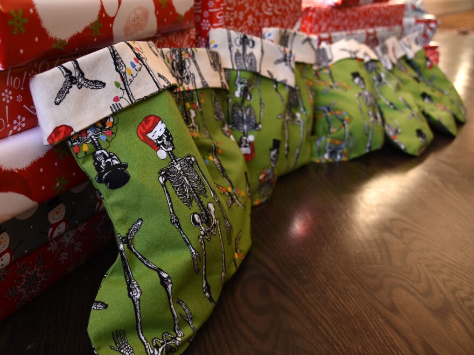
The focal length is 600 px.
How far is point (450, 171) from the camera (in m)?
1.304
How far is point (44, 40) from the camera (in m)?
0.758
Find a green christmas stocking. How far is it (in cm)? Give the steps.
Location: (213, 132)
Edges: (186, 48), (242, 258)
Span in the image = sqrt((242 - 186)^2 + (258 - 48)^2) = 217 px
True span: about 36.0 cm
Distance = focal length * true span / span in the image = 600 * 36.0 / 217 = 99.5 cm
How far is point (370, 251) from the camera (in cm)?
100.2
